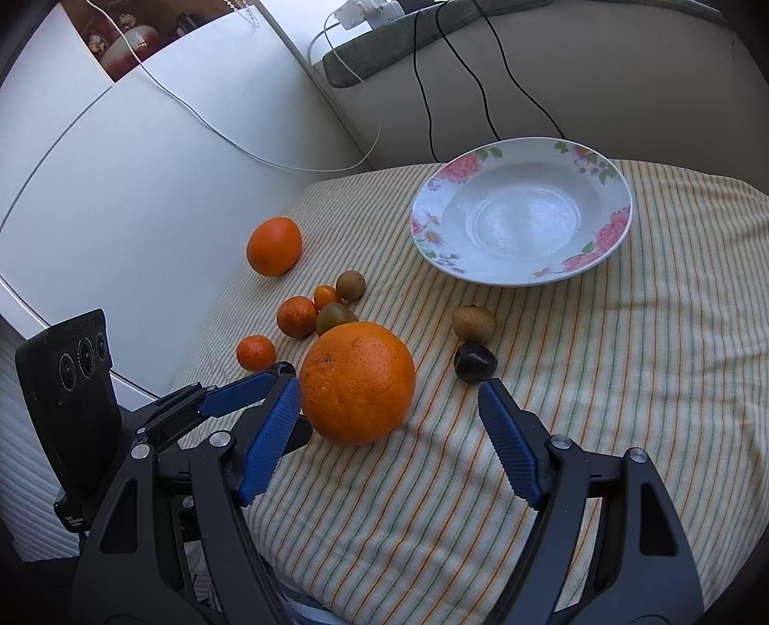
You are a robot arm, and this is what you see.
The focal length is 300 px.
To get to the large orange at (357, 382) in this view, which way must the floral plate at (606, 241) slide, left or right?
Left
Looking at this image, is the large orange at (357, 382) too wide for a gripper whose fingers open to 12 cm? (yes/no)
No
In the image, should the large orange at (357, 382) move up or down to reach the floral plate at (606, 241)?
Up
